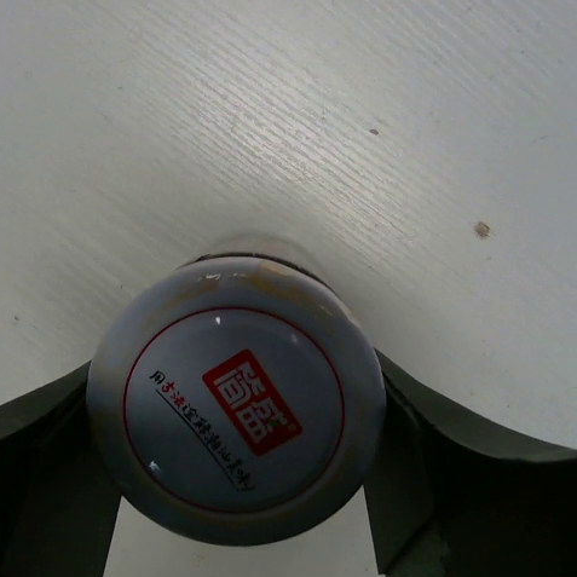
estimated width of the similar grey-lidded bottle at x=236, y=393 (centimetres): 6
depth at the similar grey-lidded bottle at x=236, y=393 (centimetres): 9
